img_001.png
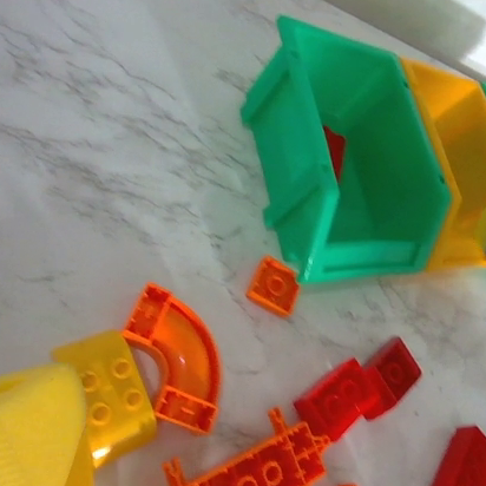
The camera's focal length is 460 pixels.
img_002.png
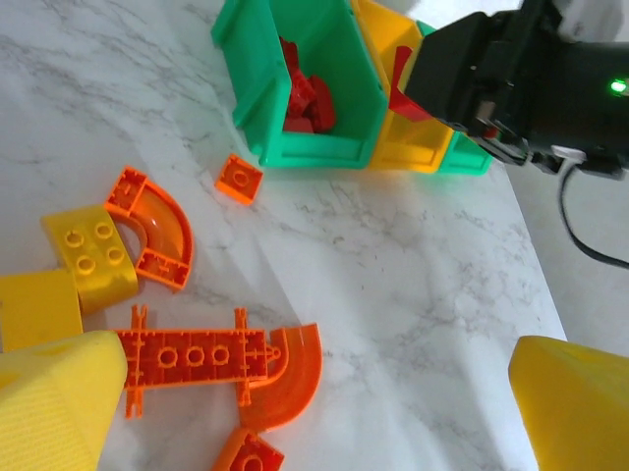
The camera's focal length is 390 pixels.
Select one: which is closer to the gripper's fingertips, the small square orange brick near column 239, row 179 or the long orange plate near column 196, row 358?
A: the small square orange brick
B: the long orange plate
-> B
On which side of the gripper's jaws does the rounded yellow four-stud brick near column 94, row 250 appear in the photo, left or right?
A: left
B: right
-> A
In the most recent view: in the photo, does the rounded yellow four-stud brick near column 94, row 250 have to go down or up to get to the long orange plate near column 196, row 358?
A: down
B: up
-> A
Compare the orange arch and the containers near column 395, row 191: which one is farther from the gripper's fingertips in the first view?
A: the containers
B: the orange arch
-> A
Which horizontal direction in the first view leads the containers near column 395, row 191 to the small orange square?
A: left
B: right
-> A
